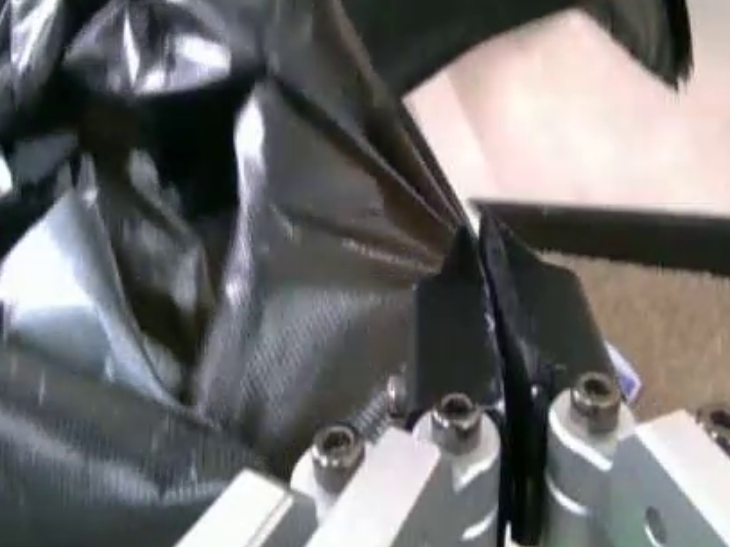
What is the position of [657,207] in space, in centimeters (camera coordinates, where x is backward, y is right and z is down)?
(-50.4, 26.4, -4.5)

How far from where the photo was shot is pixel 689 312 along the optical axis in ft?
1.62

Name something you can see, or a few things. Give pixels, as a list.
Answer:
- garbage bag (214, 230)

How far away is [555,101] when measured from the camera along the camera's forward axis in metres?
0.50

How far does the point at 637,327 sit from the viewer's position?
519 millimetres

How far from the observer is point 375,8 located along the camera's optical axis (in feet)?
1.54

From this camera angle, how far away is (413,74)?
0.49 m

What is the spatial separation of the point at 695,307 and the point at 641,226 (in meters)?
0.07

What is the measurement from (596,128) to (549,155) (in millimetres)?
59

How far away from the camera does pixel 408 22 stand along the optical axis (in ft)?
1.56

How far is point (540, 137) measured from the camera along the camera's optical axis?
540 mm

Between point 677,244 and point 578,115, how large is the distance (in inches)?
5.00

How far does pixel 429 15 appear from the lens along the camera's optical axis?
1.545 ft

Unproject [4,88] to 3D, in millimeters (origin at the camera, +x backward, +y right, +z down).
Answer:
(-261, -153, -59)
